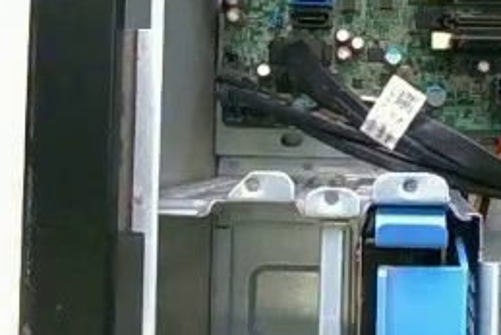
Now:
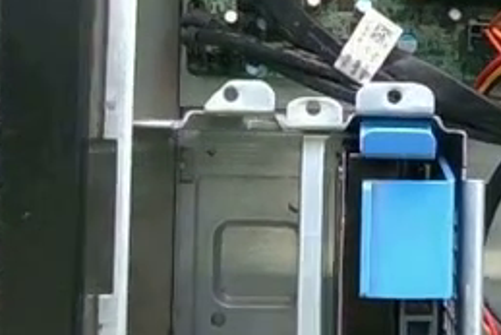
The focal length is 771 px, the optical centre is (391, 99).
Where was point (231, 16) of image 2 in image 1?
[264, 70]
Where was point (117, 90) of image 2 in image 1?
[143, 185]
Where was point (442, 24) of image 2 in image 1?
[471, 74]
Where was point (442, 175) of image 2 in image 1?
[456, 260]
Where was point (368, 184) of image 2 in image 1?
[383, 271]
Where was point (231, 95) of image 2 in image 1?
[253, 186]
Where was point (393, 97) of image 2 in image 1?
[409, 187]
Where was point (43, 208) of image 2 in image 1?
[74, 301]
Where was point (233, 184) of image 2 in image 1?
[267, 230]
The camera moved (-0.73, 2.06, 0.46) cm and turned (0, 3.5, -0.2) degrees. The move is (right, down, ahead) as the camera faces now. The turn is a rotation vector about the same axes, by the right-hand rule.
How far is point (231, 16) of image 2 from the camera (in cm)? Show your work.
Match in image 1: (264, 70)
Lens distortion: small
With the camera's turn undone = (264, 70) rotated by (0, -3.5, 0.2) degrees = (215, 69)
Shift in y = 69 - 16 = 53 px
Pixels from centre = 69 - 99 = -30 px
Depth = (focal length × move down - pixels from centre × move ahead) / shift = (771 × 2.06 - (-30) × 0.46) / 53 = (1588.26 - (-13.8)) / 53 = 1602.06 / 53 = 30.2 cm
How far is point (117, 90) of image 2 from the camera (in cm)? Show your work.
Match in image 1: (143, 185)
Lens distortion: small
With the camera's turn undone = (143, 185) rotated by (0, -3.5, 0.2) degrees = (90, 186)
Shift in y = 186 - 90 = 96 px
Pixels from centre = 186 - 99 = 87 px
Depth = (focal length × move down - pixels from centre × move ahead) / shift = (771 × 2.06 - 87 × 0.46) / 96 = (1588.26 - 40.02) / 96 = 1548.24 / 96 = 16.1 cm
